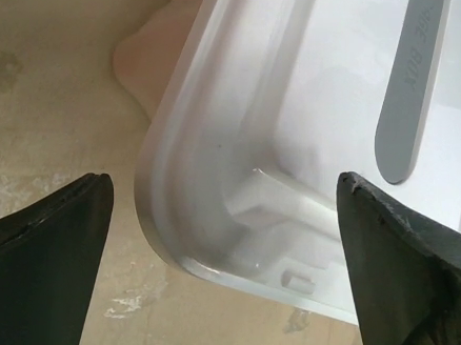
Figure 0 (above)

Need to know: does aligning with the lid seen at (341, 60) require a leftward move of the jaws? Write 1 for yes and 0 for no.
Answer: 0
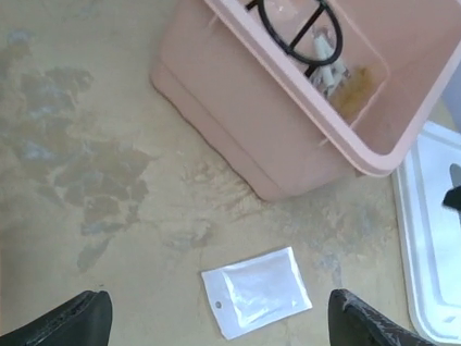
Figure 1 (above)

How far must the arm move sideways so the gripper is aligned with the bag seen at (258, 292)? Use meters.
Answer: It comes to 0.022 metres right.
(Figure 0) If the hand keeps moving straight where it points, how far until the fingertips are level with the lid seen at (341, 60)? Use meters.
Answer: 0.052 metres forward.
